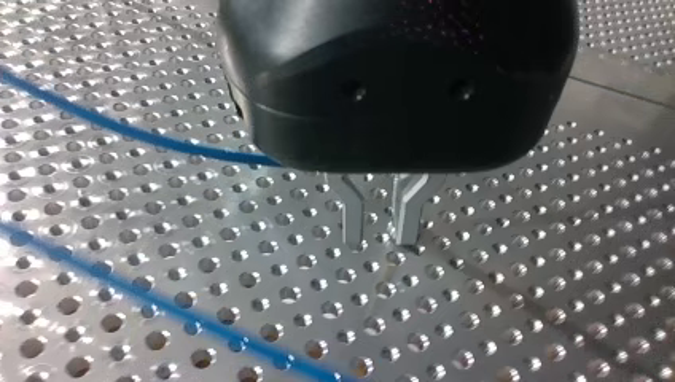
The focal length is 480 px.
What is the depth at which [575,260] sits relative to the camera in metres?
0.260

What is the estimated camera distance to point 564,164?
315 millimetres

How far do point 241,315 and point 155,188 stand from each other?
0.289ft

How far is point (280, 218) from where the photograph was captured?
0.250 meters

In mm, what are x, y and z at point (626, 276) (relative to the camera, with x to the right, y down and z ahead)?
(150, 37, 257)

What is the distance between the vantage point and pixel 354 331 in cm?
21.1

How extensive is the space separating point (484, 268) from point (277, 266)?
0.105 meters

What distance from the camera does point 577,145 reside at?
0.331m

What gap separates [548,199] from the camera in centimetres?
29.0

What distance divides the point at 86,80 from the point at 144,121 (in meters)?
0.055

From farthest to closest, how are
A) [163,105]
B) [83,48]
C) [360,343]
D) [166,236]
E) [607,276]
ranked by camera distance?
1. [83,48]
2. [163,105]
3. [607,276]
4. [166,236]
5. [360,343]

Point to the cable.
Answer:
[120,132]

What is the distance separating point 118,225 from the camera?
230mm

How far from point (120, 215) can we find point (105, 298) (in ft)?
0.155

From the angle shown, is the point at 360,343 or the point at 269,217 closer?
the point at 360,343

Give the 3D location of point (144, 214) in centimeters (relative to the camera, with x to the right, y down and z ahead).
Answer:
(-9.7, 0.4, 23.7)

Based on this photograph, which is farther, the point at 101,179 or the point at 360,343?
the point at 101,179

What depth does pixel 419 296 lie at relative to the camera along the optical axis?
229 millimetres
